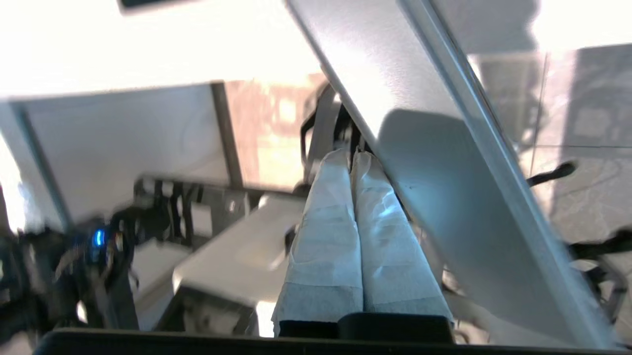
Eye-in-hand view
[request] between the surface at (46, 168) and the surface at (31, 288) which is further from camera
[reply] Measured from the camera, the farther of the surface at (46, 168) and the surface at (31, 288) is the surface at (46, 168).
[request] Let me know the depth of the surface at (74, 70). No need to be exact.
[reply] In this image, the depth of the surface at (74, 70) is roughly 49 centimetres.
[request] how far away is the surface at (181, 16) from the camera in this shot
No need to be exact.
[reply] In camera coordinates, the surface at (181, 16) has a depth of 40 centimetres.
